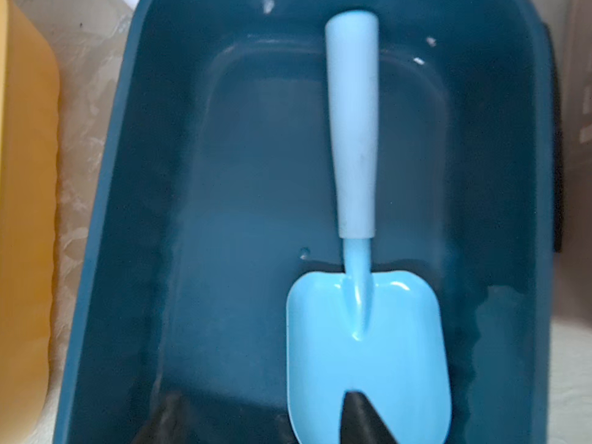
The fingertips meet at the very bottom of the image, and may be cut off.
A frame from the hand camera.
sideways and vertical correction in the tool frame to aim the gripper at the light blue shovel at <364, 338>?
Right: 4.6cm, down: 5.5cm.
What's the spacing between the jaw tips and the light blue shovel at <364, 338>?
10.9cm.
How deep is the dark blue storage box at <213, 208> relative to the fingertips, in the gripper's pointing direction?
12.9cm.
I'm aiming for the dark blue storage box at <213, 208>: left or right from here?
Left.
